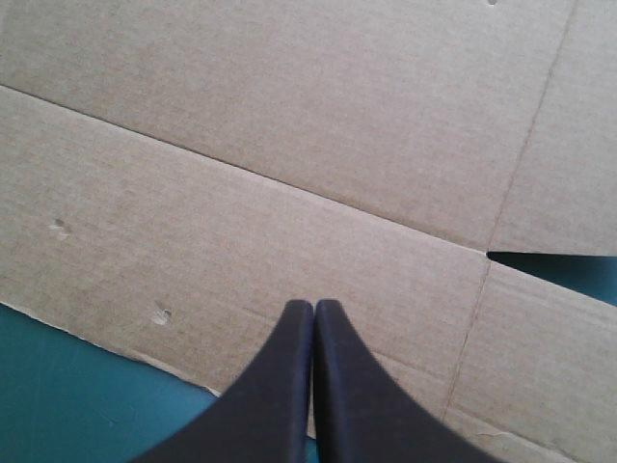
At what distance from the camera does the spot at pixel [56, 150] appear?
260 mm
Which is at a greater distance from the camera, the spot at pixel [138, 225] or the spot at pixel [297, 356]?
the spot at pixel [138, 225]
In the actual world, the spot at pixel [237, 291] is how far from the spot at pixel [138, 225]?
61 mm
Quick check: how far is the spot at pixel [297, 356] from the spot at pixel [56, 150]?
225 mm
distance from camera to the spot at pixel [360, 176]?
252 mm
